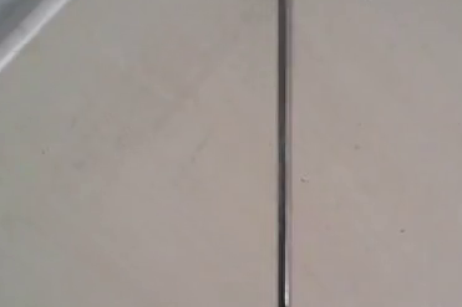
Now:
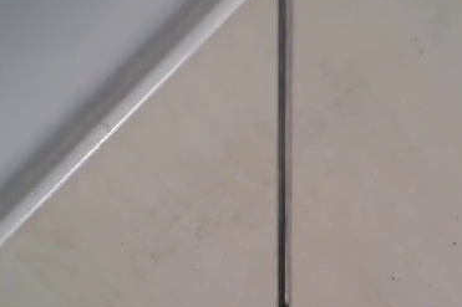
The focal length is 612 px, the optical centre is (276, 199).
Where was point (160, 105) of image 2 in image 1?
[78, 12]
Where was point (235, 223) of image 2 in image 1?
[157, 132]
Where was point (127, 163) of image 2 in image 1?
[45, 71]
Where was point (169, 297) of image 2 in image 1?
[92, 204]
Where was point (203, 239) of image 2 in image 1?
[125, 148]
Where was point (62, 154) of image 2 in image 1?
out of view
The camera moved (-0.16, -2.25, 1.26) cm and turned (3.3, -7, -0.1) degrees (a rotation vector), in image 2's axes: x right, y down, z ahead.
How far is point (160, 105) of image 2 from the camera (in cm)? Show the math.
Same point in image 1: (78, 12)
Lens distortion: small
Corrected for the turn = (78, 12) rotated by (-3.3, 7, 0.1) degrees = (160, 55)
Disparity in y = 55 − 105 = -50 px
Pixels from centre = 55 − 199 = -144 px
Depth = (focal length × move down − pixels from centre × move ahead) ÷ disparity = (612 × (-2.25) − (-144) × 1.26) ÷ (-50) = (-1377 − (-181.44)) ÷ (-50) = -1195.56 ÷ (-50) = 23.9 cm
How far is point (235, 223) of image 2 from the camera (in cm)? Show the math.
Same point in image 1: (157, 132)
Lens distortion: small
Corrected for the turn = (157, 132) rotated by (-3.3, 7, 0.1) degrees = (234, 168)
Disparity in y = 168 − 223 = -55 px
Pixels from centre = 168 − 199 = -31 px
Depth = (focal length × move down − pixels from centre × move ahead) ÷ disparity = (612 × (-2.25) − (-31) × 1.26) ÷ (-55) = (-1377 − (-39.06)) ÷ (-55) = -1337.94 ÷ (-55) = 24.3 cm
